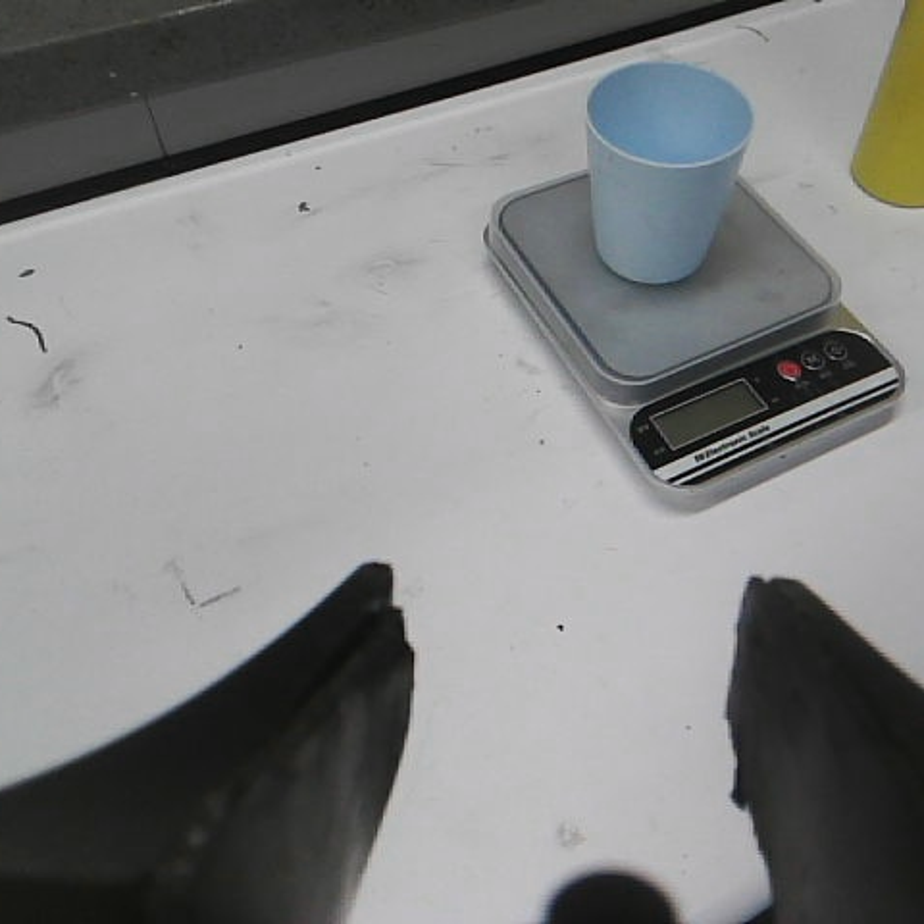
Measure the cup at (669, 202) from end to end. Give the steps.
True size ≈ 10.0 cm
Opposite edges: (669, 62), (669, 282)
Size in pixels = 282 - 62 = 220 px
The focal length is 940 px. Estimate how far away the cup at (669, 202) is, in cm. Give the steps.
Distance = focal length * true size / size in pixels = 940 * 10.0 / 220 = 42.7 cm
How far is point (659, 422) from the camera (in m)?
0.44
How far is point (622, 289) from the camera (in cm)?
46.6
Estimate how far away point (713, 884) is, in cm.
33.8
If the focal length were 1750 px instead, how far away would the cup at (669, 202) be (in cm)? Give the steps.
Distance = focal length * true size / size in pixels = 1750 * 10.0 / 220 = 79.5 cm
